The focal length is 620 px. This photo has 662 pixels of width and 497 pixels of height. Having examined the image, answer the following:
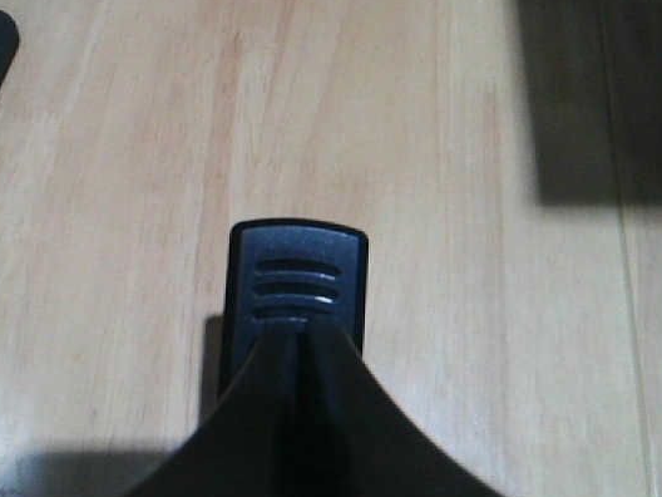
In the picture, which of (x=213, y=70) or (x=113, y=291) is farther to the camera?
(x=213, y=70)

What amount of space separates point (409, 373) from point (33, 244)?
13.9 centimetres

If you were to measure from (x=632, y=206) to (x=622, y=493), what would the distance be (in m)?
0.10

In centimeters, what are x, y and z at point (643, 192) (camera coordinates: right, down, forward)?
(12.1, -2.2, 24.8)

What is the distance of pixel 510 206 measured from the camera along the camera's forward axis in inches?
9.44

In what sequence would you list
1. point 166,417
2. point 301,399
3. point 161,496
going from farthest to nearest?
point 166,417 > point 301,399 > point 161,496

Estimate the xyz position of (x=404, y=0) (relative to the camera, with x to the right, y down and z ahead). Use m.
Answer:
(0.032, -0.109, 0.271)

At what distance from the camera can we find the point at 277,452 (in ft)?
0.25

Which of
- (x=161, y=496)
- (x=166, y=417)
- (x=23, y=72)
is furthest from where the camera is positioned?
(x=23, y=72)

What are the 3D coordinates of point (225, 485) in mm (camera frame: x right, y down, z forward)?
(-11, 25, 67)

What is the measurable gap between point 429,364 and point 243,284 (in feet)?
0.38

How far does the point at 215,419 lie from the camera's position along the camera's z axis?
0.271ft

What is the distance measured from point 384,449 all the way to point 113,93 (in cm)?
20.8

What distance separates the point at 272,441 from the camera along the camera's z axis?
7.8 centimetres

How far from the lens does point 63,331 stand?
20.7 cm

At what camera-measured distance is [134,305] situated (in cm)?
21.2

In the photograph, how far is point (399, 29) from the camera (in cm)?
26.5

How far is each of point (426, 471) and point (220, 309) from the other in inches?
5.94

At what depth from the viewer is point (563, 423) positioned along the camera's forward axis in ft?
0.70

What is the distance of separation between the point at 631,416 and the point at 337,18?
188 mm

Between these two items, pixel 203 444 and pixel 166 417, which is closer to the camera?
pixel 203 444

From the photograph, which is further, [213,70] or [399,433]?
[213,70]

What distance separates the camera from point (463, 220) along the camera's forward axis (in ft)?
0.77
